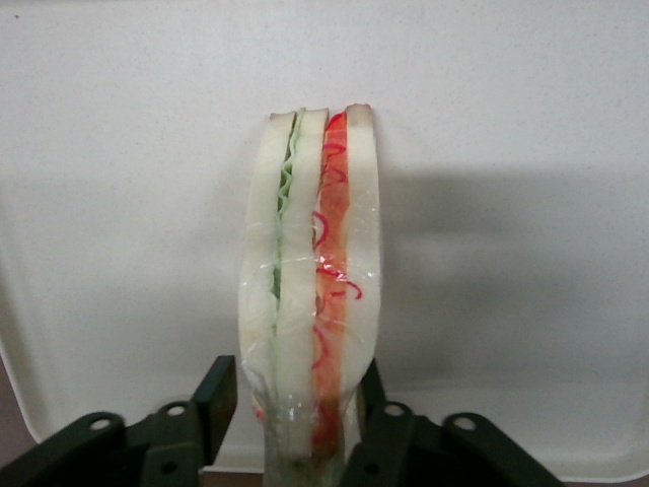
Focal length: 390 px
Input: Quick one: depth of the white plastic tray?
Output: Approx. 0.179 meters.
